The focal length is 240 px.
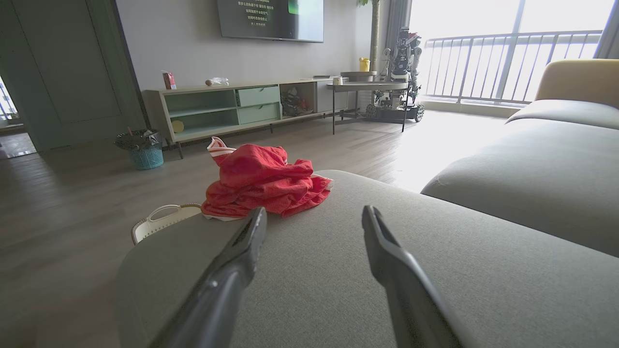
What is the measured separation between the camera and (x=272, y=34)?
90.06 inches

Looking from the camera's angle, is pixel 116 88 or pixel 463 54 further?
pixel 463 54

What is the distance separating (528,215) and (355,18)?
10.693 feet

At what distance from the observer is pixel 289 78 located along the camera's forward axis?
8.703ft

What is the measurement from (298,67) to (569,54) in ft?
9.455

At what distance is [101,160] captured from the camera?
6.554 ft

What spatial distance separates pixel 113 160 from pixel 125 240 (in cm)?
139.5

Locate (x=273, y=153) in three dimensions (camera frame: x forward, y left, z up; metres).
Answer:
(0.425, 0.063, 0.035)

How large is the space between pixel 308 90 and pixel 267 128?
0.625 m

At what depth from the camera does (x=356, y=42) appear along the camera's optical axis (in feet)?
10.249

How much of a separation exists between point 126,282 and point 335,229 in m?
0.293

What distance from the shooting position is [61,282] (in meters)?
0.771

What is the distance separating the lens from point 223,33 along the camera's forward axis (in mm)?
2000

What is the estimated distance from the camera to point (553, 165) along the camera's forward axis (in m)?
0.602

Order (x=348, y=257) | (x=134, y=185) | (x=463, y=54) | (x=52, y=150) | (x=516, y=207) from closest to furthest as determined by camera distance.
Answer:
1. (x=348, y=257)
2. (x=516, y=207)
3. (x=134, y=185)
4. (x=52, y=150)
5. (x=463, y=54)

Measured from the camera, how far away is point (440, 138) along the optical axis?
2114 mm

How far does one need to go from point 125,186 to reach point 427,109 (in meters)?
3.596

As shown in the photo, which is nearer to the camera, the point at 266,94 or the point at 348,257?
the point at 348,257

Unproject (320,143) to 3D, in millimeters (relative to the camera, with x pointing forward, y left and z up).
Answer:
(2125, -100, 264)

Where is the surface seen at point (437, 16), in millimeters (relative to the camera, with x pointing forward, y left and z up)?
(3108, -1706, 2094)

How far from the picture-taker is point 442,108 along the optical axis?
3.296 metres

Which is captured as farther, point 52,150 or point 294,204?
point 52,150

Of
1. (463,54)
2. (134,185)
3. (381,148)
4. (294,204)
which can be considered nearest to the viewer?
(294,204)
